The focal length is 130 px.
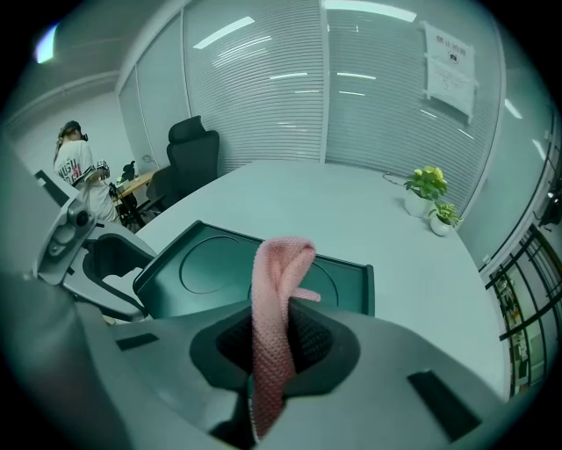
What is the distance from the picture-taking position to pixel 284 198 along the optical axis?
38.3 cm

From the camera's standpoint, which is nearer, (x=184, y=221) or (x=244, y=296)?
(x=244, y=296)

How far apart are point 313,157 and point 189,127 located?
91.7cm

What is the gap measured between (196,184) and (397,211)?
1.233 m

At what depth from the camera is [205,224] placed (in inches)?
7.32

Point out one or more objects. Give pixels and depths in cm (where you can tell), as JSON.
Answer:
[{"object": "office chair", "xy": [195, 148], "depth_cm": 80.6}, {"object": "pink knitted cloth", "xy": [277, 290], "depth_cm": 9.0}, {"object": "lid", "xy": [206, 264], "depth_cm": 13.8}, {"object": "person", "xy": [77, 171]}]

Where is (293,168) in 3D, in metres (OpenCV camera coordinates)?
(0.065, -0.303, 0.633)

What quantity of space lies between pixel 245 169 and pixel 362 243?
669 millimetres

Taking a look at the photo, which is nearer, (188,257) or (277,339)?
(277,339)

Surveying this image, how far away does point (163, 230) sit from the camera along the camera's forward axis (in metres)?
0.296

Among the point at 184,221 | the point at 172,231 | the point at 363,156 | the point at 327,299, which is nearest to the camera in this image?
the point at 327,299

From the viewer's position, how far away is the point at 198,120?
0.700 m

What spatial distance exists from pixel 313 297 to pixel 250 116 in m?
0.986

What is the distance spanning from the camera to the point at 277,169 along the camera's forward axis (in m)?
0.632

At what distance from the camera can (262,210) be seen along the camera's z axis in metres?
0.334

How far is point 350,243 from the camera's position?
0.237 meters

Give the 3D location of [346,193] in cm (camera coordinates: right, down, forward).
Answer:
(21.3, -11.2, 39.8)

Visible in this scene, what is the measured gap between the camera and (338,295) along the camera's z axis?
0.103m
